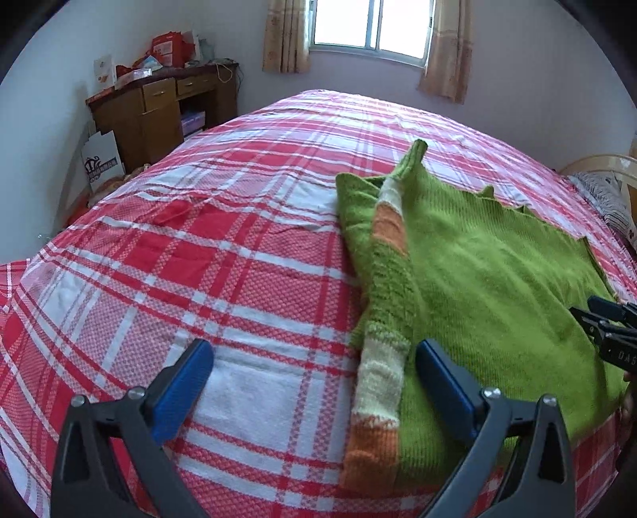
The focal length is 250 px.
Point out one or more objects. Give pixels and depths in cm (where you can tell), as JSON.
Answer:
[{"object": "cluttered wooden desk", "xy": [159, 107], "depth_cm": 96.2}, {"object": "white bag", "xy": [101, 159]}, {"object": "green knitted sweater", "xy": [497, 271], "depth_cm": 14.6}, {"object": "curtained window", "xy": [374, 28]}]

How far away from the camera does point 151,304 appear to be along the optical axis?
11.8 centimetres

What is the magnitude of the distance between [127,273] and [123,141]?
1571 millimetres

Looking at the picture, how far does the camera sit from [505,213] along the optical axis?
8.43 inches

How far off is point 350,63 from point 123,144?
175.5cm

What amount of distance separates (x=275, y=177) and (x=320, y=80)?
1975mm

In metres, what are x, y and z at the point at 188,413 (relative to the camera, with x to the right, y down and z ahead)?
(-0.055, 0.064, 0.086)

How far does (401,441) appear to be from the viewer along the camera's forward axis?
7.7cm

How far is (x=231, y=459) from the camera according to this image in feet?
0.250

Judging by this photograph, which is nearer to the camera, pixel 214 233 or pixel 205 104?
pixel 214 233

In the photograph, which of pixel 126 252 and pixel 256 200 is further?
pixel 256 200

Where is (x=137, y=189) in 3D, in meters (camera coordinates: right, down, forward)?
(-0.185, -0.088, 0.201)

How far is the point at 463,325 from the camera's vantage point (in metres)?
0.110

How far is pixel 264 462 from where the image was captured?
78 mm

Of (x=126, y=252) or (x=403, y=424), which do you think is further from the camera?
(x=126, y=252)

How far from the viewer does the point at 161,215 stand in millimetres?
168

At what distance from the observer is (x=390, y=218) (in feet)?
0.477

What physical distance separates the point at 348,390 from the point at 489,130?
234.5cm
